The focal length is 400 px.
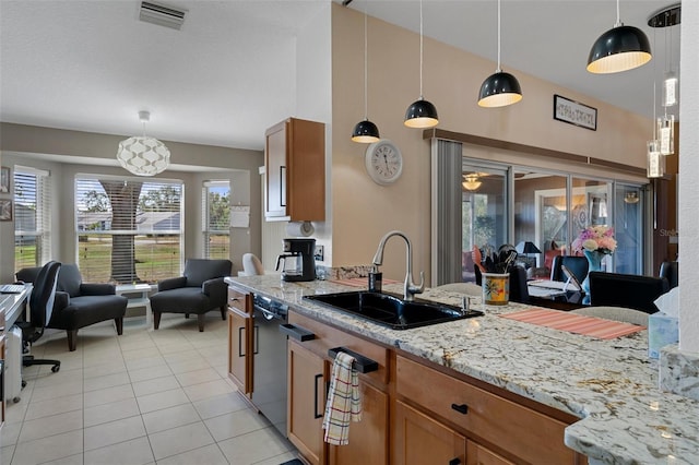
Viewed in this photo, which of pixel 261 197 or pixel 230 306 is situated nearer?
pixel 230 306

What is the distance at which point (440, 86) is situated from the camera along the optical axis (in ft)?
11.4

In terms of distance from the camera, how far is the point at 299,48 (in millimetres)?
3207

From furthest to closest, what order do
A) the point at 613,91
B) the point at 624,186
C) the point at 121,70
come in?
the point at 624,186
the point at 613,91
the point at 121,70

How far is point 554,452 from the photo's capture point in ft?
3.14

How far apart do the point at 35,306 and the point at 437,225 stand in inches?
149

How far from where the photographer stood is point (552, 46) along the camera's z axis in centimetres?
347

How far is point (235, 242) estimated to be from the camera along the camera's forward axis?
667cm

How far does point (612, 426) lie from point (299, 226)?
2.48 metres

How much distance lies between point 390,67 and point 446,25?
53 centimetres

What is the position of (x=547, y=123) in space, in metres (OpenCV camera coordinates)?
(2.16, -1.18, 4.34)

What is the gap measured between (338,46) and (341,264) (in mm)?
1583

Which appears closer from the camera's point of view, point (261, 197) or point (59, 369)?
point (59, 369)

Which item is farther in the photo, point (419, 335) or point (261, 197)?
point (261, 197)

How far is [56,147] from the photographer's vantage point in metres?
5.06

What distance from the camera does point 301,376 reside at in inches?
80.6

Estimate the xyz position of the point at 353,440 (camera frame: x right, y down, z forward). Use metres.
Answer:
(0.02, 0.88, 1.68)

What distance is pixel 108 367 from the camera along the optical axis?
12.5ft

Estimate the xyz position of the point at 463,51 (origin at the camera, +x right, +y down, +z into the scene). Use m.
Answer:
(1.03, -1.63, 3.60)

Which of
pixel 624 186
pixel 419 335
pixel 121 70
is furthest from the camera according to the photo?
pixel 624 186

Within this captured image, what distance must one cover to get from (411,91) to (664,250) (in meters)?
5.14

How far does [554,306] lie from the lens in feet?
10.2

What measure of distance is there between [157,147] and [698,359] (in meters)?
4.44
